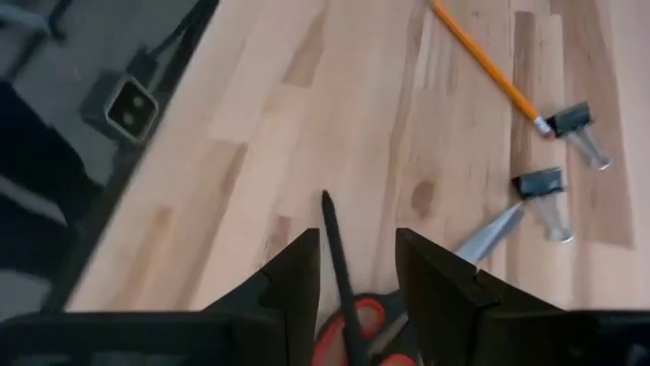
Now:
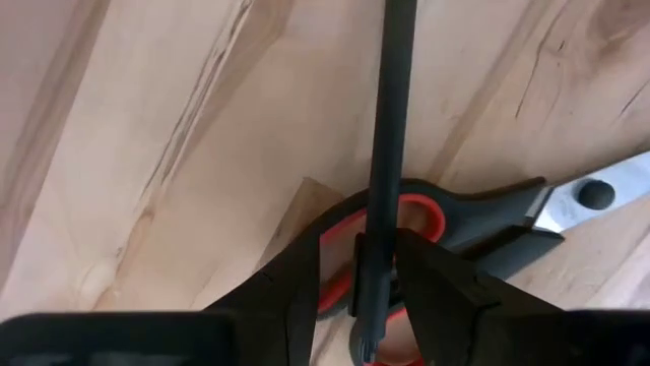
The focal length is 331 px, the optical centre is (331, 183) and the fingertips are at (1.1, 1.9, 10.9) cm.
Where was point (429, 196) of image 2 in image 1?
[372, 298]
